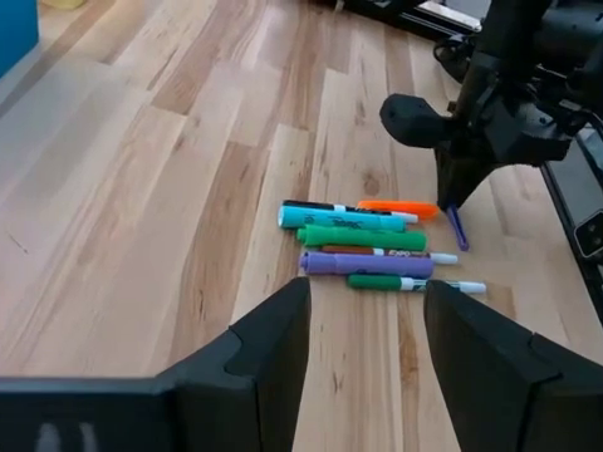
> At what distance from the camera does pixel (529, 240) appear, in cm?
approximately 43.7 cm
> What's the depth of pixel (565, 23) in this frame, in cm?
approximately 29.1 cm
> Can you see whether pixel (261, 70) or pixel (325, 338) is farther from the camera?
pixel (261, 70)
> What's the distance from my viewpoint to pixel (430, 79), in cm?
approximately 61.1 cm
> Please compute the straight-line distance between pixel (430, 79) and pixel (325, 338). Answer in cm.
approximately 47.0 cm
> how far away is pixel (131, 33) from pixel (565, 23)
Answer in cm.
approximately 44.5 cm
